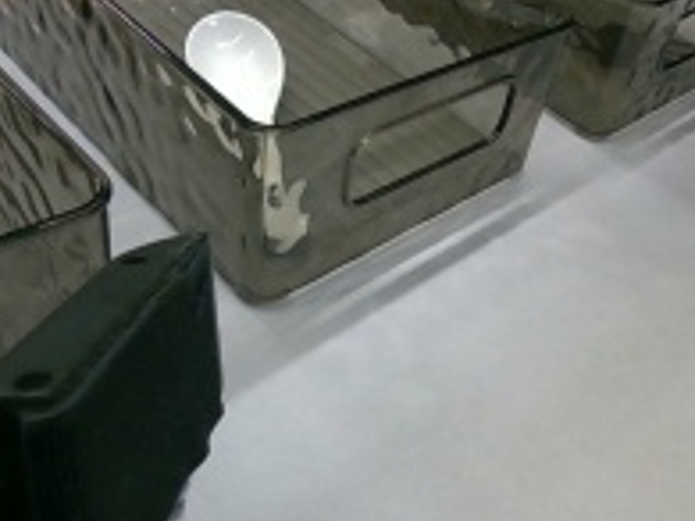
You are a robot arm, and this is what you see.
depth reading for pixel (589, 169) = 35.4cm
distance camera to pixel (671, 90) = 39.2cm
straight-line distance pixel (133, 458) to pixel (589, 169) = 31.2cm
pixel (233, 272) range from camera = 27.2cm
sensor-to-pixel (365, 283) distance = 28.7cm
